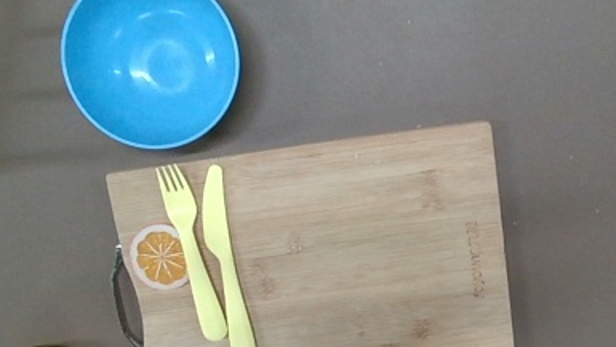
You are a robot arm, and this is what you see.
[request] distance camera the orange near (156, 250)
Answer in cm.
[reply] 53.0 cm from the camera.
[request] distance from the cutting board near (370, 235) to the orange near (156, 250)? Answer in cm.
[reply] Around 18.4 cm.
[request] would the orange near (156, 250) be more than 7 cm across
Write 1 for yes and 0 for no.
[reply] 0
